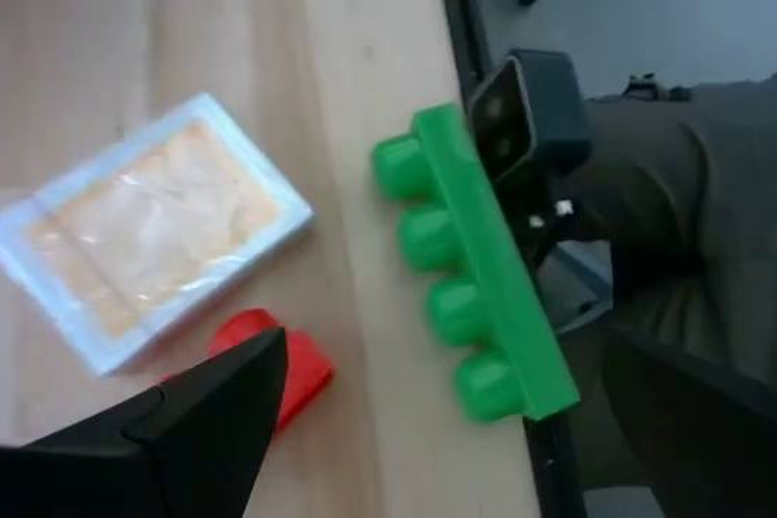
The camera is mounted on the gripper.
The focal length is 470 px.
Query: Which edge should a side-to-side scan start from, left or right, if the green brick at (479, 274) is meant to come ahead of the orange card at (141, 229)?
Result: right
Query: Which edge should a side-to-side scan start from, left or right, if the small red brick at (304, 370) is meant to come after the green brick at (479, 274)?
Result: right
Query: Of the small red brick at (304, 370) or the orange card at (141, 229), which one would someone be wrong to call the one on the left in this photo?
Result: the small red brick
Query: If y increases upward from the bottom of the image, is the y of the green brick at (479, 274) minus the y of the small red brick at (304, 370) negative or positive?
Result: positive
